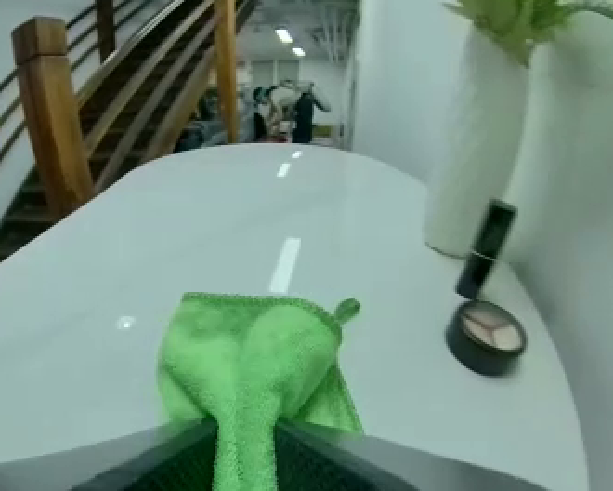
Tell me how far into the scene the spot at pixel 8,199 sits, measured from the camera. 58.1 inches
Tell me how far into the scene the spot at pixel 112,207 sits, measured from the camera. 13.5 inches
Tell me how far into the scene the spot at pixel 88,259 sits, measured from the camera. 8.7 inches
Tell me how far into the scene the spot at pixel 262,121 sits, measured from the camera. 140.3 inches
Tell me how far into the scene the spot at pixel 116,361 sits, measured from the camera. 5.1 inches
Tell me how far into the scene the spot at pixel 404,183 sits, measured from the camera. 20.1 inches
